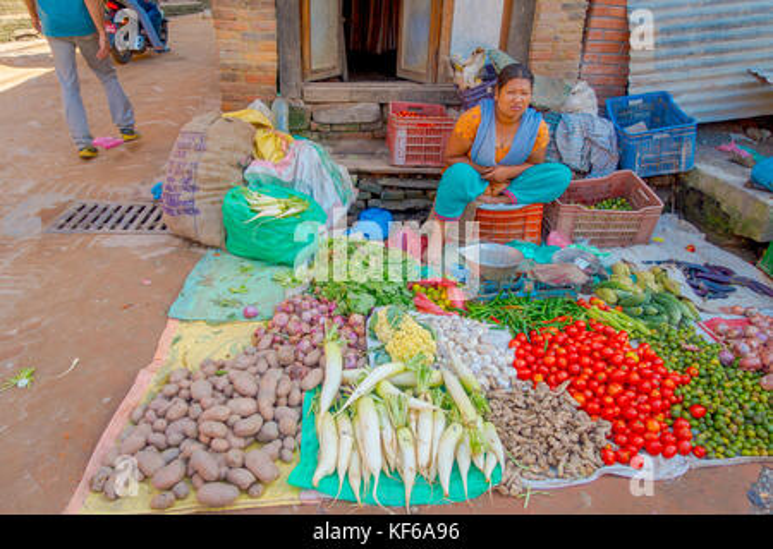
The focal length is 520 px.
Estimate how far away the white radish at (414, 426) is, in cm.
260.7
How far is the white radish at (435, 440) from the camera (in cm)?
254.7
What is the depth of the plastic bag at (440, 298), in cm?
355.7
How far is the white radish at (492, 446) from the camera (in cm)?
254.9
